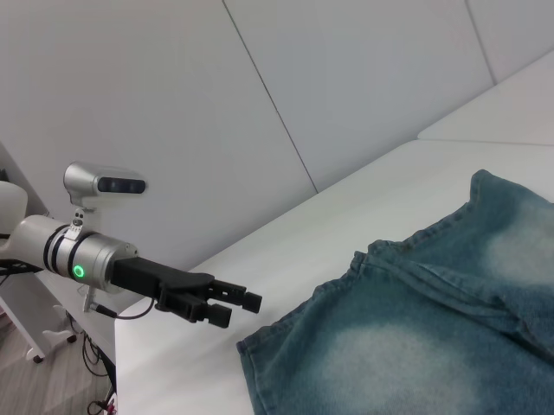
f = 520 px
Ranking the spot at pixel (247, 91) and the spot at pixel (430, 330) by depth, the farther comes out as the spot at pixel (247, 91).
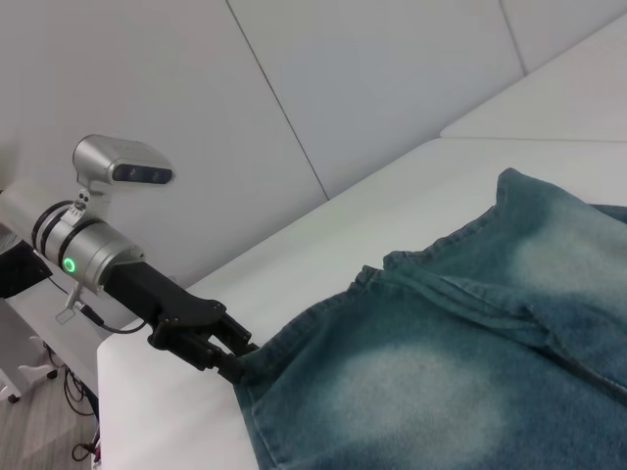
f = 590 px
Ranking the spot at pixel (83, 438) and the spot at pixel (582, 33) by depth, the farther comes out as the spot at pixel (83, 438).
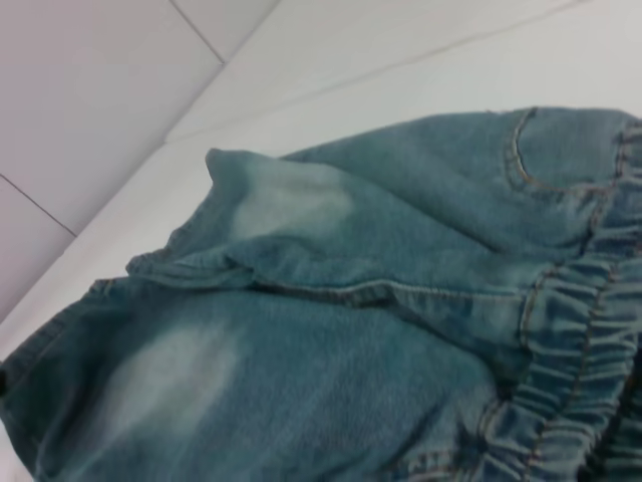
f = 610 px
Ranking the spot at pixel (20, 411) and the spot at pixel (179, 418) by depth, the farther comes out as the spot at pixel (20, 411).
